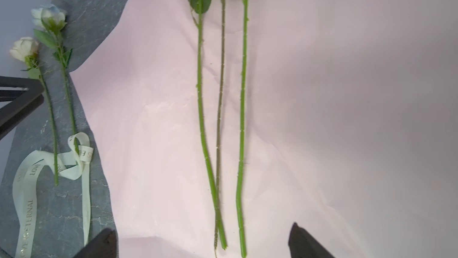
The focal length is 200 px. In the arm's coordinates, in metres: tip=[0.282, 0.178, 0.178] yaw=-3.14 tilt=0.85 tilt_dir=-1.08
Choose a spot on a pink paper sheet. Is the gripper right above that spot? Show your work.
Pink paper sheet: pixel (367, 151)
Where the gripper would land: (267, 205)
Error right in the picture ≈ 0.101 m
Error up in the picture ≈ 0.050 m
Picture right, in the arm's axes = (cos(yaw), sin(yaw)) = (cos(-3.14), sin(-3.14)) = (-1.000, -0.002)
Picture up, in the arm's axes = (-sin(yaw), cos(yaw)) = (0.002, -1.000)
Move = error right * picture right + error up * picture up = 0.101 * (-1.000, -0.002) + 0.050 * (0.002, -1.000) = (-0.101, -0.050) m
Goal = tip + move = (0.282, 0.178) + (-0.101, -0.050) = (0.181, 0.128) m
Distance to move = sqrt((-0.101)^2 + (-0.050)^2) = 0.113 m
Lined up (within 0.02 m)? 0.113 >= 0.02, so no
